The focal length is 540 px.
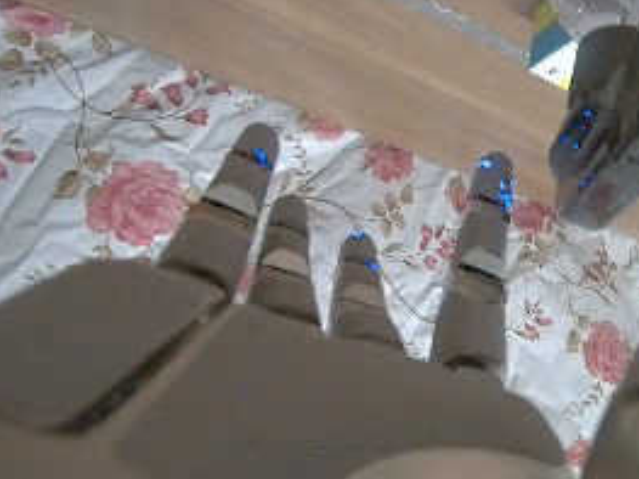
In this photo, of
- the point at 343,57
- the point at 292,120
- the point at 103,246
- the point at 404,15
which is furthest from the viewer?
the point at 292,120

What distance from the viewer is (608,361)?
0.657 m

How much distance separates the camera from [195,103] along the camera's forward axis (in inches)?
23.87

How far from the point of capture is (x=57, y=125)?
1.893 feet

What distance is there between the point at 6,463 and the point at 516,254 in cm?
66.6

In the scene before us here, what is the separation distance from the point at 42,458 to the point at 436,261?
60.3 cm

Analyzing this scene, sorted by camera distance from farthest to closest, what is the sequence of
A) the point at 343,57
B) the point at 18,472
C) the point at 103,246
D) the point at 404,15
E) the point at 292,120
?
the point at 292,120, the point at 103,246, the point at 343,57, the point at 404,15, the point at 18,472

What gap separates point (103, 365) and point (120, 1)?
51.6 cm

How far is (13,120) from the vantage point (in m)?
0.570

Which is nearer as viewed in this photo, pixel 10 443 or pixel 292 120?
pixel 10 443

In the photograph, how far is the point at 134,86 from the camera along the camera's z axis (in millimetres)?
596

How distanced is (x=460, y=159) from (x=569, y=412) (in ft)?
1.048

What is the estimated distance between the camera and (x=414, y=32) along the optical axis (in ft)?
1.400

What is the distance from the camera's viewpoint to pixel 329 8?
0.434m

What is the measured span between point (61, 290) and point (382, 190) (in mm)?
582

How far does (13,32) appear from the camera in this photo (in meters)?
0.577

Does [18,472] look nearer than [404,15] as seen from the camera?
Yes

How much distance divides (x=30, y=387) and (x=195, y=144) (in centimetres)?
55.5

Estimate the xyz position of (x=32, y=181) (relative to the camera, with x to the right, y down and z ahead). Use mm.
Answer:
(-245, -50, 565)

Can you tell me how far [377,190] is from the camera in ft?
2.111

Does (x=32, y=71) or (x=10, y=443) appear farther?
(x=32, y=71)

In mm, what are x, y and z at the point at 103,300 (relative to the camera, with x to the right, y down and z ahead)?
(-25, 7, 75)

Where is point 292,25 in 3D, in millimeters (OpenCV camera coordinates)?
(-18, -167, 470)
